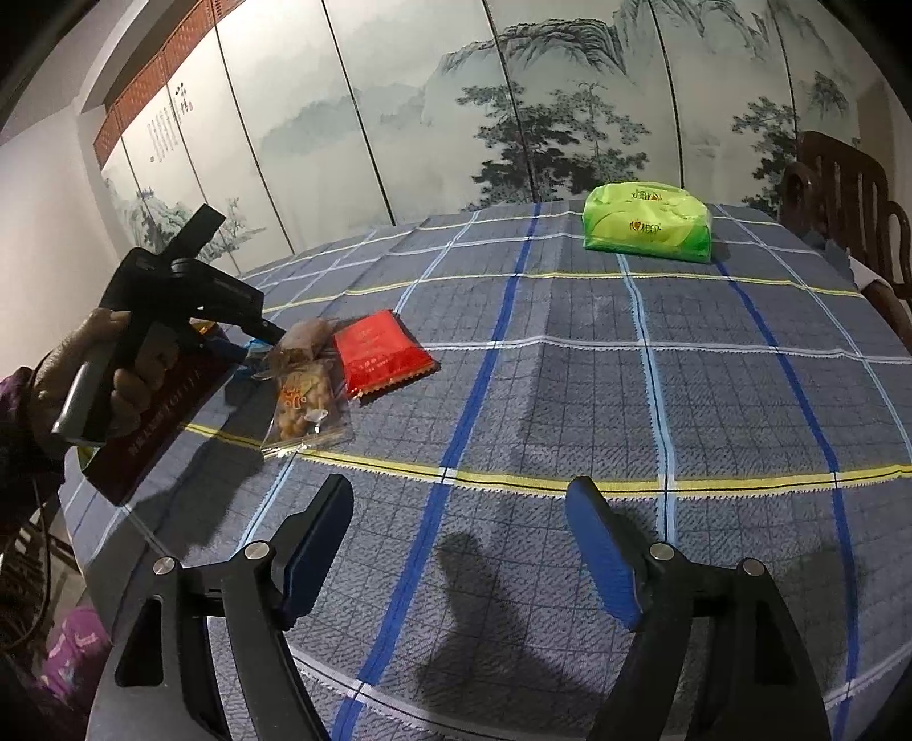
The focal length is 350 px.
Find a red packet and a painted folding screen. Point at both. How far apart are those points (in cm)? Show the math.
Red packet: pixel (378, 351), depth ≈ 24.3 cm
Painted folding screen: pixel (513, 102), depth ≈ 74.1 cm
Difference across the image ≈ 80.2 cm
Depth difference = 74.1 - 24.3 = 49.8 cm
Total distance = √(difference across the image² + depth difference²) = √(80.2² + 49.8²) = 94.4 cm
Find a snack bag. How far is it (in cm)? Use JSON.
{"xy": [301, 393], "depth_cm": 22.0}
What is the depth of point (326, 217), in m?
1.15
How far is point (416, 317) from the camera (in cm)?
29.9
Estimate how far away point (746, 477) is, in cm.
11.7
